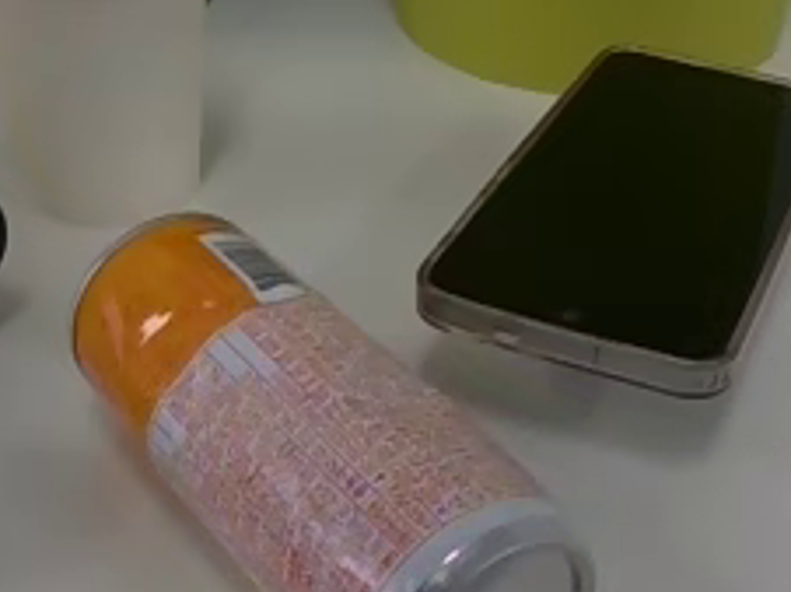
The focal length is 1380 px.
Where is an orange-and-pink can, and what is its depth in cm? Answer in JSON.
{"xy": [386, 527], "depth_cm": 24.7}
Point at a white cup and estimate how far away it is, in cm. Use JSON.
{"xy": [96, 29], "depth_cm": 36.6}
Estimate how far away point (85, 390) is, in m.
0.350
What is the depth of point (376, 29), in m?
0.543
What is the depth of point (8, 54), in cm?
37.6
